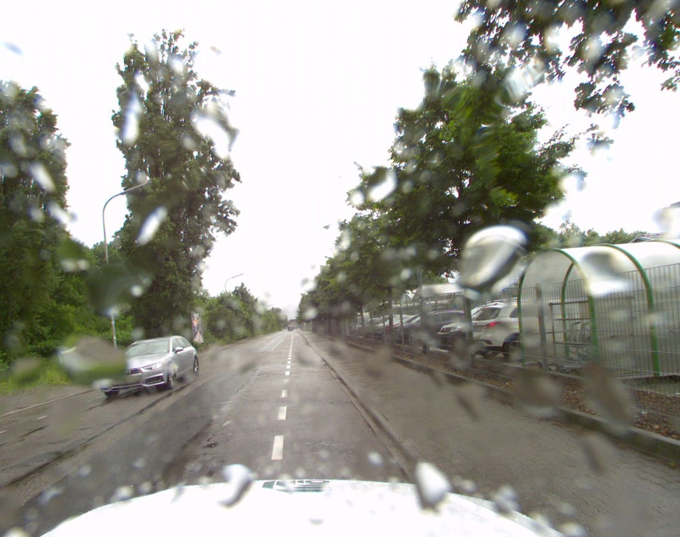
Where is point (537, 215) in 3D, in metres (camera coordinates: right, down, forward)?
(3.94, -1.00, 9.15)

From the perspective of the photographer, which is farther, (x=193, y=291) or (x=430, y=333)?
(x=193, y=291)

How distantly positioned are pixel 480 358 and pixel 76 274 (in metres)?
57.2

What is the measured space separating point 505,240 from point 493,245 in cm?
49

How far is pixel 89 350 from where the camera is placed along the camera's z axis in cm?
4581

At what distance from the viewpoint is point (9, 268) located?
105 ft

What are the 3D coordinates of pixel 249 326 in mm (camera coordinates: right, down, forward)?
(-15690, 9714, 68266)

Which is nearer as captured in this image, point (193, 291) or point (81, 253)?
point (193, 291)

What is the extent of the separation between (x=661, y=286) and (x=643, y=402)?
182 centimetres

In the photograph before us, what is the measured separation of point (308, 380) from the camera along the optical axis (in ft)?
34.6

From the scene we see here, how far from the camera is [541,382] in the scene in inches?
244

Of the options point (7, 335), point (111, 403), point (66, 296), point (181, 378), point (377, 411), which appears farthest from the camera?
point (66, 296)

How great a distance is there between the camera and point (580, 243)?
8394 cm

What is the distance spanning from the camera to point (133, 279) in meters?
33.0

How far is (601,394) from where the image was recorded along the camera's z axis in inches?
226

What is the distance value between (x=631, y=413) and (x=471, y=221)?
6.28m

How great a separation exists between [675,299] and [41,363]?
47550 mm

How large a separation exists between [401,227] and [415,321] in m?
3.02

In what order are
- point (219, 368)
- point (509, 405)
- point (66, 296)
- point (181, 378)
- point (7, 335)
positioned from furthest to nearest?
point (66, 296) > point (7, 335) > point (219, 368) > point (181, 378) > point (509, 405)

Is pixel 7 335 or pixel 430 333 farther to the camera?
pixel 7 335

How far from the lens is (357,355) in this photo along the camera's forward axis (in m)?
16.5

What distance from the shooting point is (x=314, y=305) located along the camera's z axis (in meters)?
45.1

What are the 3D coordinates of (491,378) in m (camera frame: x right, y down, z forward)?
(2.72, 2.00, 7.68)
